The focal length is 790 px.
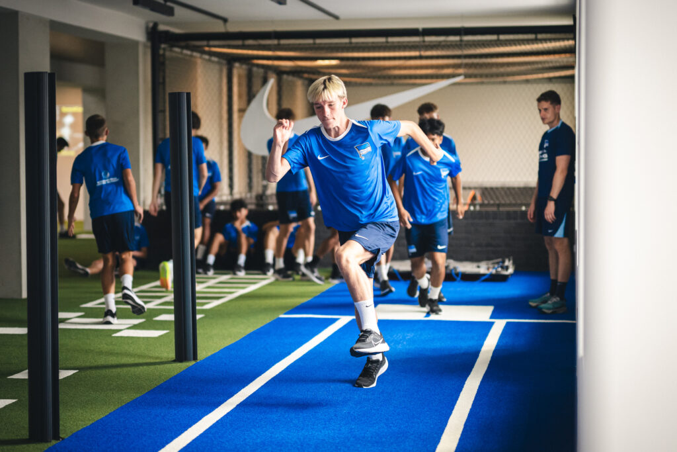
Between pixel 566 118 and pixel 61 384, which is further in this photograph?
pixel 566 118

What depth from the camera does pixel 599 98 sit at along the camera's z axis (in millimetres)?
1801

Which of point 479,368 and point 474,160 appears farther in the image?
point 474,160

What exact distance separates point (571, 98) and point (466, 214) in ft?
26.7

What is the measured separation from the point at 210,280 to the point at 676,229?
807 cm

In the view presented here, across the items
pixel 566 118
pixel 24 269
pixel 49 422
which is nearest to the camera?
pixel 49 422

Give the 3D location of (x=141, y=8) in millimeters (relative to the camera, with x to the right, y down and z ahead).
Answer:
(-2501, -2758, 9992)

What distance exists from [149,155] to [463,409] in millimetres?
8159

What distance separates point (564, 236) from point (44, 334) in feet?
15.1

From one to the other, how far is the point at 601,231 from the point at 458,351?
3.64 metres

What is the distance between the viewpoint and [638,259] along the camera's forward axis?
1783mm

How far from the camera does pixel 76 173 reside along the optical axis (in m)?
6.35

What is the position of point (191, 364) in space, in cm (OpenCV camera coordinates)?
(-94, 89, 504)

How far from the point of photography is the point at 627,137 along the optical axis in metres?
1.77

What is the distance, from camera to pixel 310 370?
192 inches

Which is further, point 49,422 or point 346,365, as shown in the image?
point 346,365

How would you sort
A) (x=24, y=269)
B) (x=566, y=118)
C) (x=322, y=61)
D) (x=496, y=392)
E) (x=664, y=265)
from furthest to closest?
(x=566, y=118)
(x=322, y=61)
(x=24, y=269)
(x=496, y=392)
(x=664, y=265)

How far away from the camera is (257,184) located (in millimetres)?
14773

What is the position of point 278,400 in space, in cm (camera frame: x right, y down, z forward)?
(-32, 93, 421)

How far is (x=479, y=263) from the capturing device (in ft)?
32.3

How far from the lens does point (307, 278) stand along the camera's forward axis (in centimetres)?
929

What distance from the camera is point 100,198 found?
6363mm

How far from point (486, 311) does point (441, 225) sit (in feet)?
3.08
